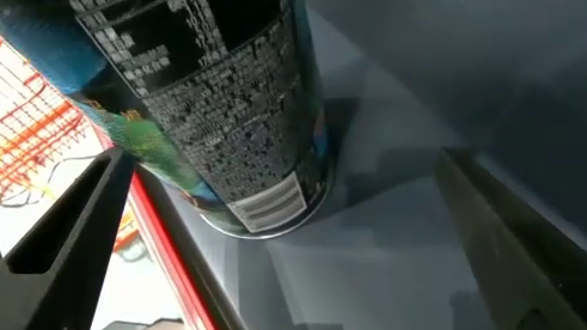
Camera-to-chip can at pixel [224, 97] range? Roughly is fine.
9 centimetres
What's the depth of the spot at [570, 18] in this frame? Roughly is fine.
19 centimetres
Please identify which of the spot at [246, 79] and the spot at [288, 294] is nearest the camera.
the spot at [246, 79]
